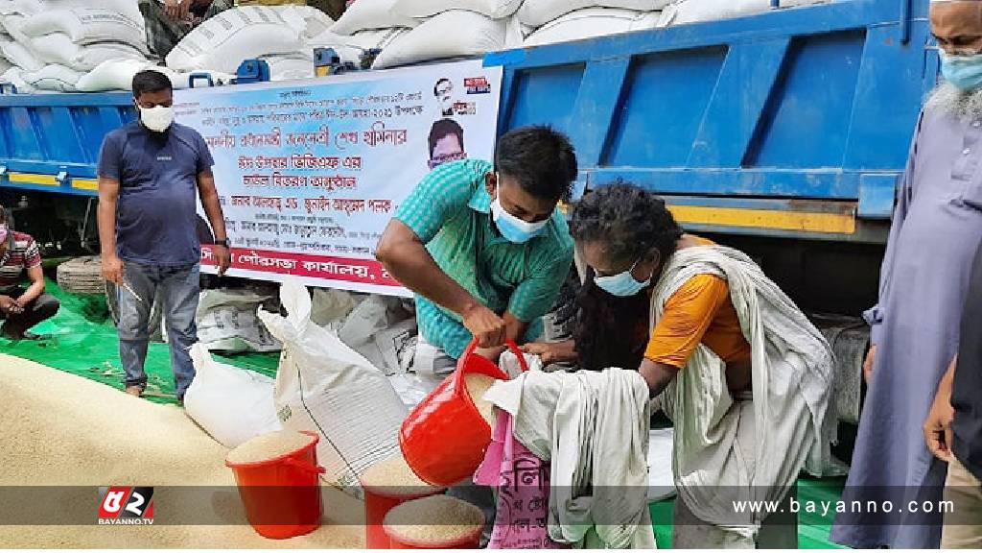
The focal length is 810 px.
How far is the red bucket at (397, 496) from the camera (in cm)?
220.1
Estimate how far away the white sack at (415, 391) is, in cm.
370.5
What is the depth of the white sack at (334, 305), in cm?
456.6
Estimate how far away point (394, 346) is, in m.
4.156
